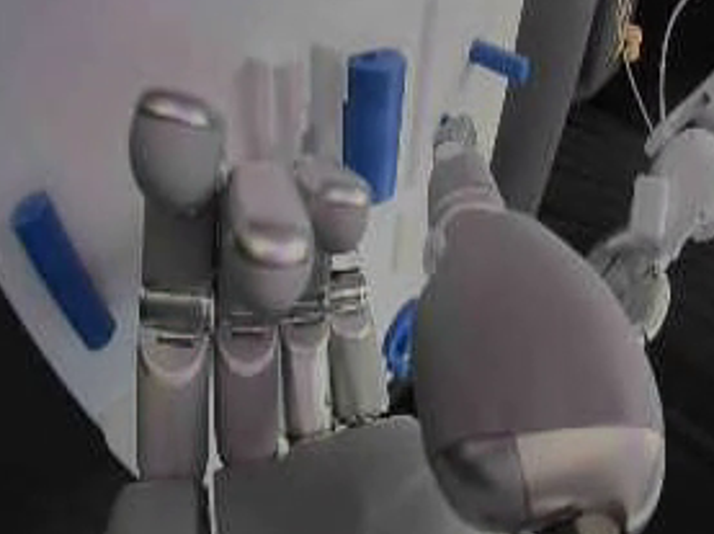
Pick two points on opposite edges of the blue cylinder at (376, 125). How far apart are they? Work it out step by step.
Real span ≈ 2.7 cm
Edges: (345, 123), (401, 127)
Apparent span = √((401 − 345)² + (127 − 123)²) = 56 px
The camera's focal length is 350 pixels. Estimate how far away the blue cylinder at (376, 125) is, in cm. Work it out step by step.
Depth = focal length × real span ÷ apparent span = 350 × 2.7 ÷ 56 = 16.9 cm
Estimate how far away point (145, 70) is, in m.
0.10
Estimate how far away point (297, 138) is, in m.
0.16
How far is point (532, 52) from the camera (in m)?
0.37
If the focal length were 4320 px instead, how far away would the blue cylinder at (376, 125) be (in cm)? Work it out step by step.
Depth = focal length × real span ÷ apparent span = 4320 × 2.7 ÷ 56 = 208.3 cm
